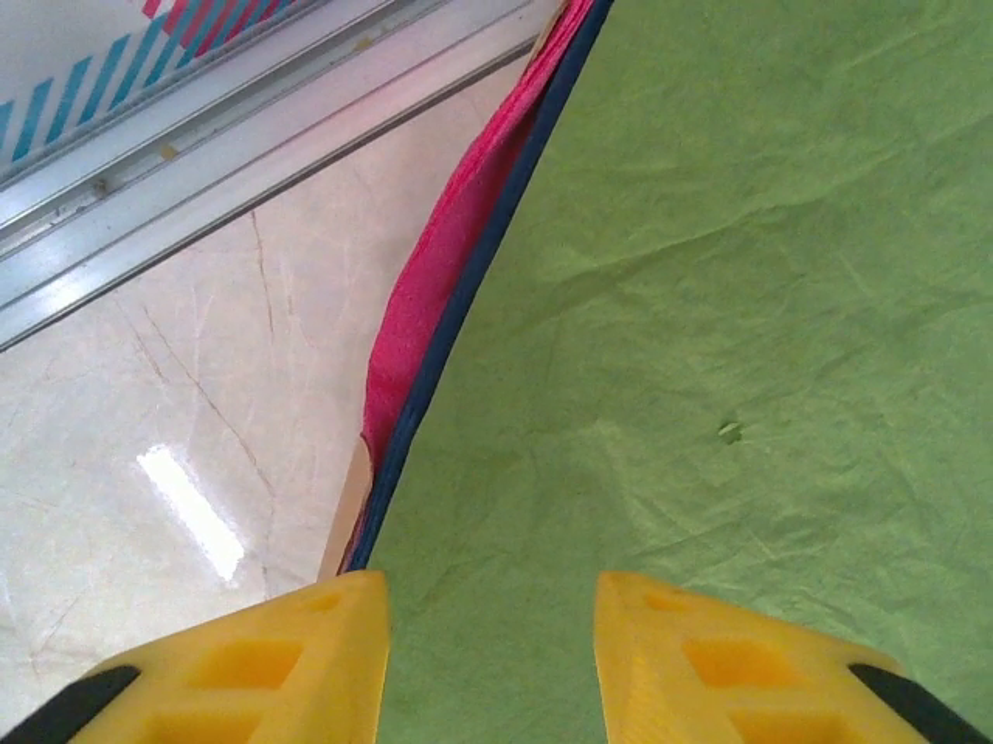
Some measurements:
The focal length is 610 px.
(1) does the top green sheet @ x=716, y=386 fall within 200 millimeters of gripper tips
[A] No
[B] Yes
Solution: [B]
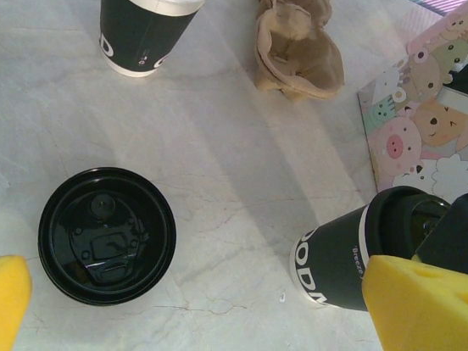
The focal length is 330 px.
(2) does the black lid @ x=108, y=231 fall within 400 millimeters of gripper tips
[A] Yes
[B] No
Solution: [A]
